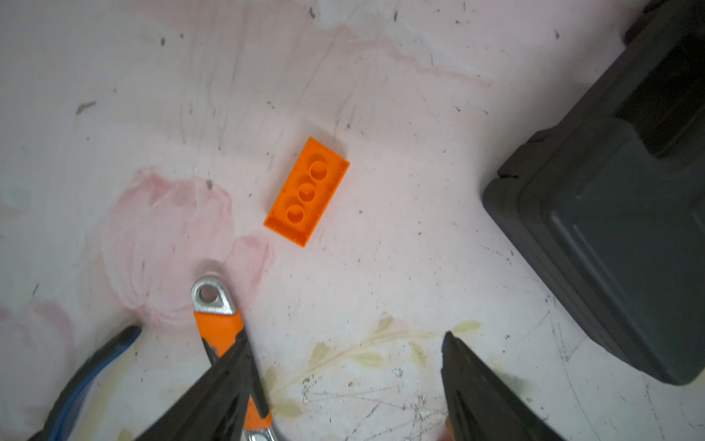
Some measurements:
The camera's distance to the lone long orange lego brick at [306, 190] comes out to 17 centimeters.
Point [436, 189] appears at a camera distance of 19 centimeters.
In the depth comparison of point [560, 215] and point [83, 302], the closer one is point [560, 215].
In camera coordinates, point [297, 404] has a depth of 20 centimeters.
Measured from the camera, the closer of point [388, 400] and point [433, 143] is point [433, 143].
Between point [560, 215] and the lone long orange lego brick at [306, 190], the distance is 15 centimeters.
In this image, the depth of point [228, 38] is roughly 16 centimeters.
